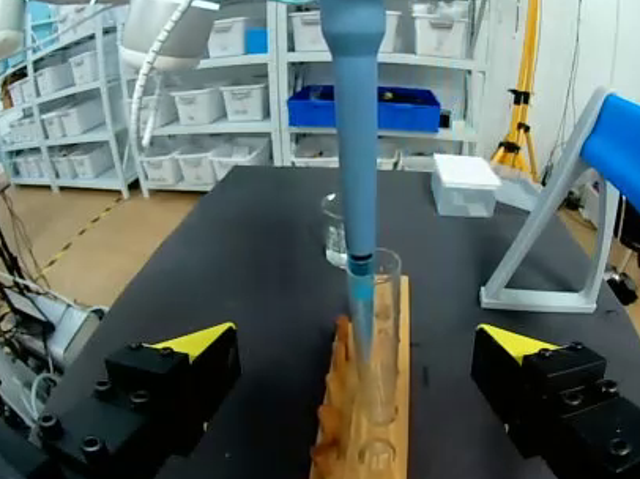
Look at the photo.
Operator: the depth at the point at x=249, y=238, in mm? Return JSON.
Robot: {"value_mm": 508}
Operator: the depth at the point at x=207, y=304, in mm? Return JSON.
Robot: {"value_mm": 391}
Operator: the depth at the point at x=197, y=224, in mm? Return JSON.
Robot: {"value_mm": 548}
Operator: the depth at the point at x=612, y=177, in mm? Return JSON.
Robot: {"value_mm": 176}
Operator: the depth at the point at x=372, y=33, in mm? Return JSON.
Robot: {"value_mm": 67}
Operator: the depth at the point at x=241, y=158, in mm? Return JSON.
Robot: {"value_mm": 2020}
